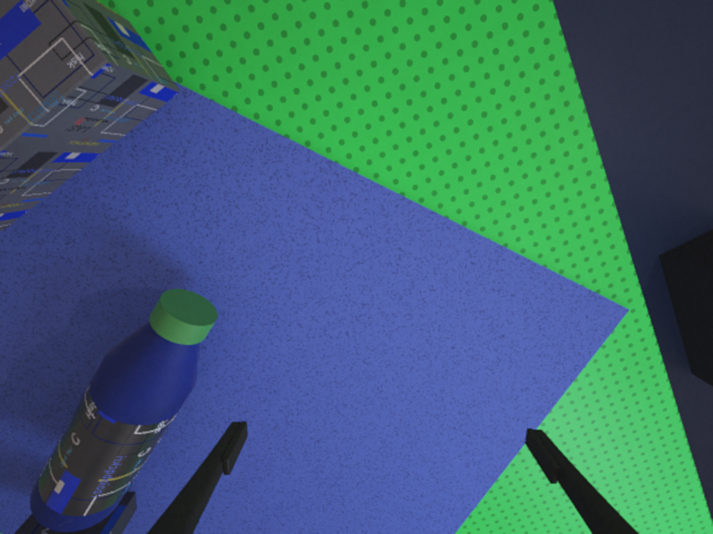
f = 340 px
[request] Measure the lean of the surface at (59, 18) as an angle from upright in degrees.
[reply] 90
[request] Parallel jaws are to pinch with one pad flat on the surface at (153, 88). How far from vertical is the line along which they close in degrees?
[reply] 90
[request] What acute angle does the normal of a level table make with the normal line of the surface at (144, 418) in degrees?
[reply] 30
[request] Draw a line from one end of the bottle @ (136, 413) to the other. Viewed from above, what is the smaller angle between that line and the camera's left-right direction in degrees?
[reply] 55
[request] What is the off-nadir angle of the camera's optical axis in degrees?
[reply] 18
